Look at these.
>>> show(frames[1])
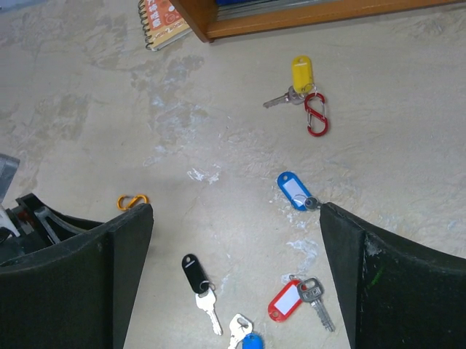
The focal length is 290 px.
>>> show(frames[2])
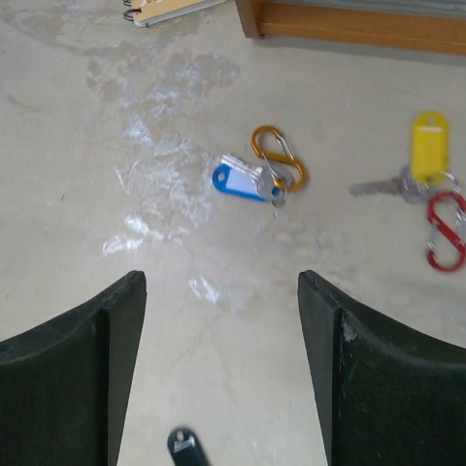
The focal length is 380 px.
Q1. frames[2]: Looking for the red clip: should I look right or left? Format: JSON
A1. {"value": "right"}

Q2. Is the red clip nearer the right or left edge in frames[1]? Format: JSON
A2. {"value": "right"}

